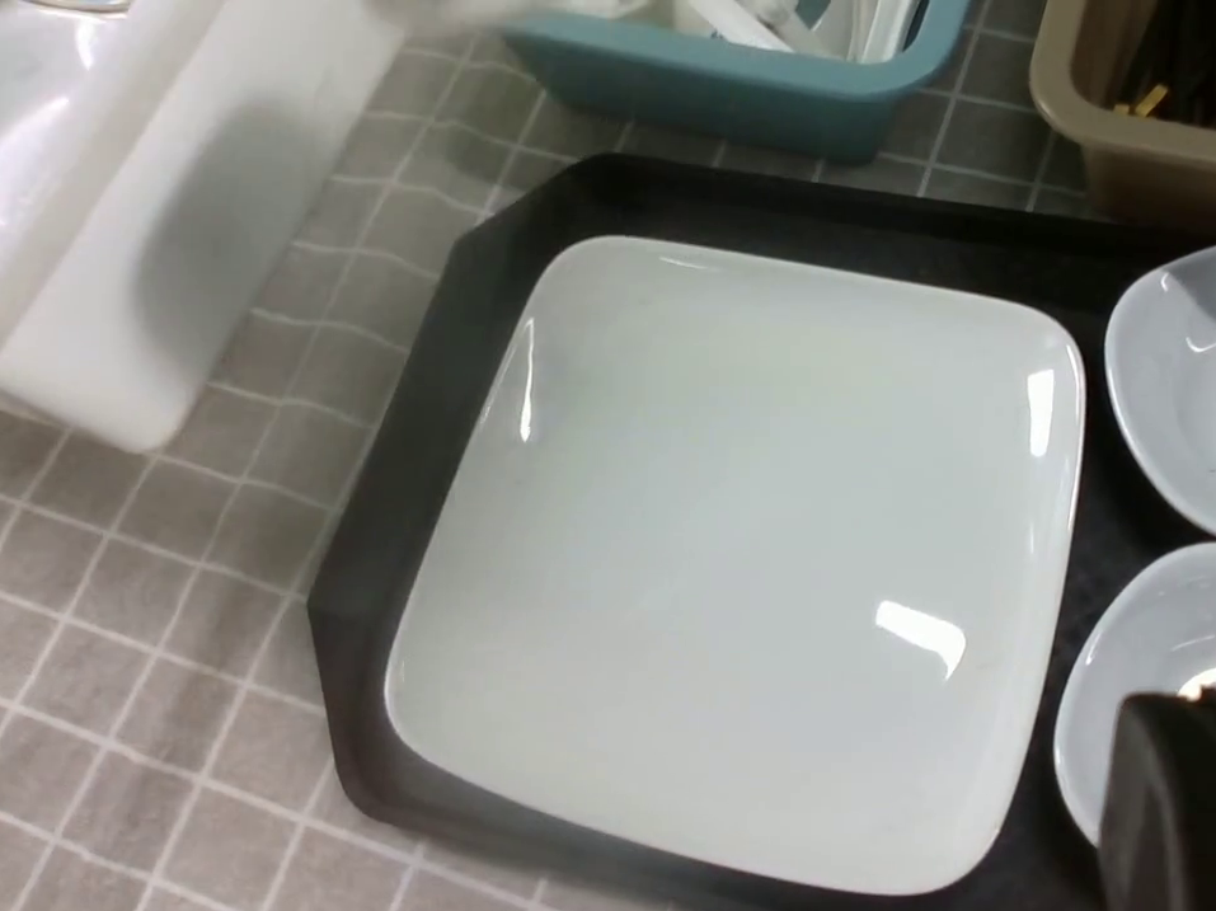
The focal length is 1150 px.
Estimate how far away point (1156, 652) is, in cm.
41.5
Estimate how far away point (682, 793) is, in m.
0.415
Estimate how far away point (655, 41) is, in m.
0.450
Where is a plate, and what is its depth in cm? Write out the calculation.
Location: (718, 658)
Edges: (448, 496), (1053, 624)
Span in pixels = √((1053 − 448)² + (624 − 496)²) = 618 px
Real span ≈ 24.2 cm
Depth = focal length × real span ÷ span in pixels = 1150 × 24.2 ÷ 618 = 45.0 cm
